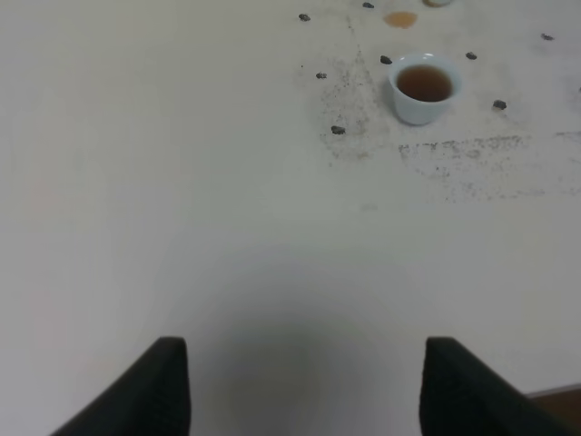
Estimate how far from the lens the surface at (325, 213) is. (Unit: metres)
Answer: Looks like 0.398 metres.
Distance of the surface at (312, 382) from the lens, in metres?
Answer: About 0.329 metres.
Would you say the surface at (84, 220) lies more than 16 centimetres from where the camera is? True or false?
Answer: true
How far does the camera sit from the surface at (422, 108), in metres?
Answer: Roughly 0.421 metres from the viewpoint.
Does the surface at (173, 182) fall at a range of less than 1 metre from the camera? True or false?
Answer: true
